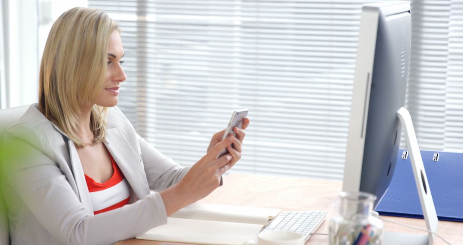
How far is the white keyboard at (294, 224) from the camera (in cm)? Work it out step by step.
Opposite edges: (262, 231), (327, 212)
True size ≈ 14.7 cm
Apparent size = √((327 - 262)² + (231 - 212)²) = 68 px
Focal length ≈ 1280 px
Distance = focal length × true size / apparent size = 1280 × 14.7 / 68 = 276.7 cm
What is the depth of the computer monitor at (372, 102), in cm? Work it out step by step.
Opposite edges: (398, 1), (376, 204)
True size ≈ 38.5 cm
Apparent size = √((398 - 376)² + (204 - 1)²) = 204 px
Distance = focal length × true size / apparent size = 1280 × 38.5 / 204 = 241.6 cm
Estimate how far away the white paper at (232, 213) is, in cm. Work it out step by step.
Opposite edges: (180, 209), (274, 217)
True size ≈ 21.1 cm
Apparent size = √((274 - 180)² + (217 - 209)²) = 94 px
Distance = focal length × true size / apparent size = 1280 × 21.1 / 94 = 287.3 cm
